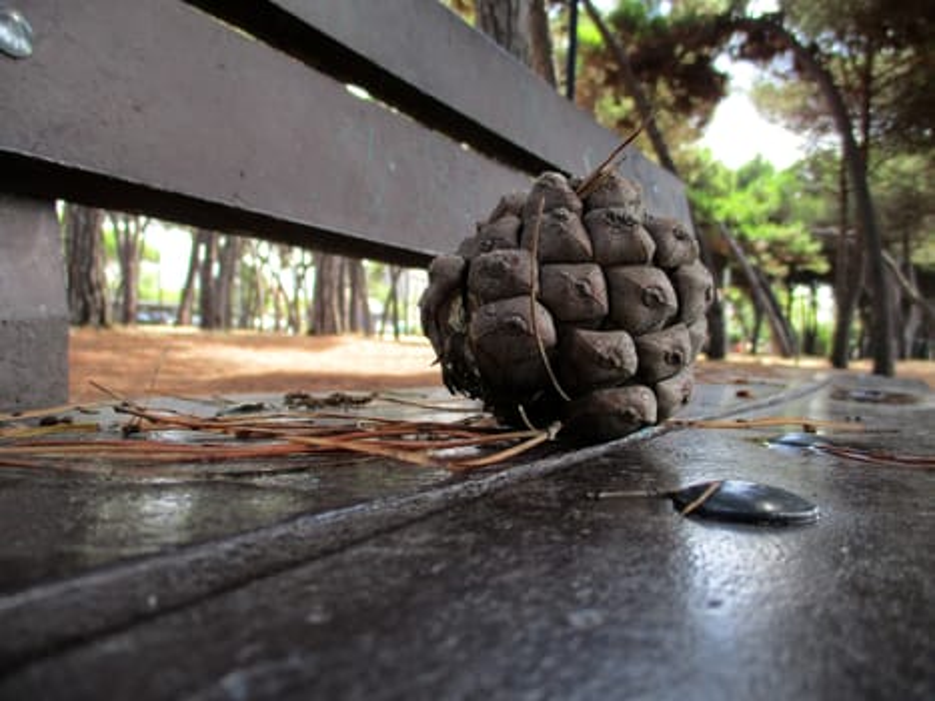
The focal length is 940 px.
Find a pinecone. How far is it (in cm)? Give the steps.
Position in the image: (571, 309)
Opposite edges: (421, 307), (705, 311)
Size in the image = sqrt((705 - 421)^2 + (311 - 307)^2) = 284 px
Actual size ≈ 9.0 cm
Depth = focal length * actual size / size in the image = 940 * 9.0 / 284 = 29.8 cm
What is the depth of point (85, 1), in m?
0.323
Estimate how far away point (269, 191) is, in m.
0.369
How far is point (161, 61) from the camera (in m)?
0.341
